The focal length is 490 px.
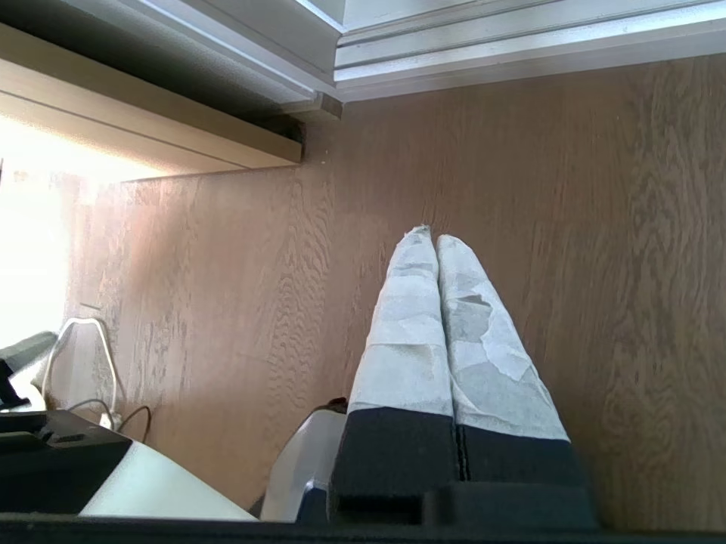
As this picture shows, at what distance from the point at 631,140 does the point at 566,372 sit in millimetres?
338

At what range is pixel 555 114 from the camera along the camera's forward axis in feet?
2.35

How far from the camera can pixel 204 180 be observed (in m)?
1.25

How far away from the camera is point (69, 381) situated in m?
1.65

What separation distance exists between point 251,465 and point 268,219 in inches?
21.31

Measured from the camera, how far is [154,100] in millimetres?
788

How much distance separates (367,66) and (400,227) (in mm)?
292

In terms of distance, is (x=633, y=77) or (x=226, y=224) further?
(x=226, y=224)

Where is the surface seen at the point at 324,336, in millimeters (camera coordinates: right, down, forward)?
(-75, 128, 973)

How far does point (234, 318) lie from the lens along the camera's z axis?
1.15 meters

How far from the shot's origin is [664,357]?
2.001 feet

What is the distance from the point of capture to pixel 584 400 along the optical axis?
66.6cm

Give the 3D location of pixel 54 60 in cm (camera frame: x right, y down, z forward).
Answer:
(-42.2, -29.2, 68.8)

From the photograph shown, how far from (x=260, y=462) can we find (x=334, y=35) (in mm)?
877

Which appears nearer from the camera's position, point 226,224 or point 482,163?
point 482,163

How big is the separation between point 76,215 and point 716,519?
188.1 centimetres

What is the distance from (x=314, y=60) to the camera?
878 mm

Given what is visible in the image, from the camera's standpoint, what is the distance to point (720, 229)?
0.58m

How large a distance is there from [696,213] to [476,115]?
36.1 centimetres

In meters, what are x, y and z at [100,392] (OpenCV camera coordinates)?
(-0.791, 0.366, 1.512)

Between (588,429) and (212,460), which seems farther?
(212,460)
